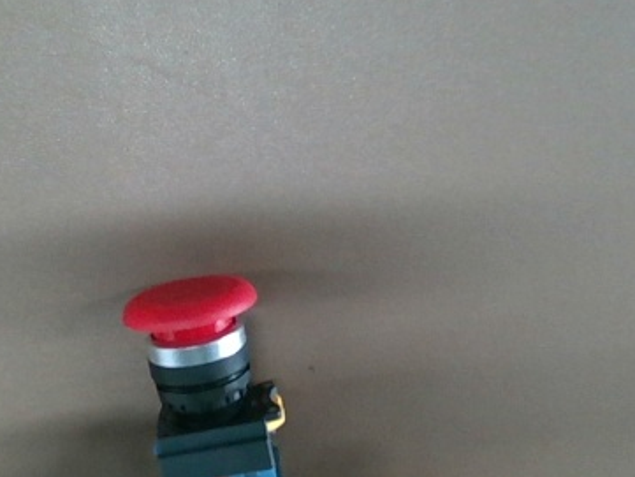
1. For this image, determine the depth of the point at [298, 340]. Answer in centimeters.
21.8 centimeters.
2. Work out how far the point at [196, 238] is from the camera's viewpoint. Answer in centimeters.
20.9 centimeters.
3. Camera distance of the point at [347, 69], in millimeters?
208 millimeters.
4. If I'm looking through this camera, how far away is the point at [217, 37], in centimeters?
20.2 centimeters.
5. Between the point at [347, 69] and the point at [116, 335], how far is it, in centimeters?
10.9 centimeters.
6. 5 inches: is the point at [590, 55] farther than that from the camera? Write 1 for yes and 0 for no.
1
